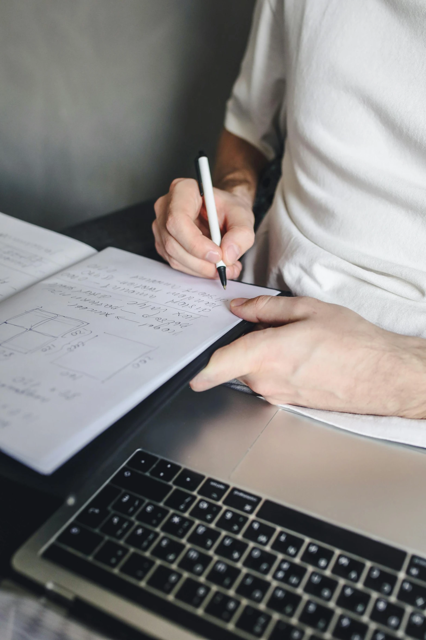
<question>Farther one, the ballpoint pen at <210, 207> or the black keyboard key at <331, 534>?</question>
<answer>The more distant is the ballpoint pen.</answer>
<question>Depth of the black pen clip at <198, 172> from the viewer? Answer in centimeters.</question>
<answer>Depth: 56.8 centimeters.</answer>
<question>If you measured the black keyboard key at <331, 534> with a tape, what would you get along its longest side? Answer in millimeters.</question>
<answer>Roughly 90 millimeters.</answer>
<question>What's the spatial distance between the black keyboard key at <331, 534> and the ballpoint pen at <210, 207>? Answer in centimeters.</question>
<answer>Around 30.6 centimeters, point to point.</answer>
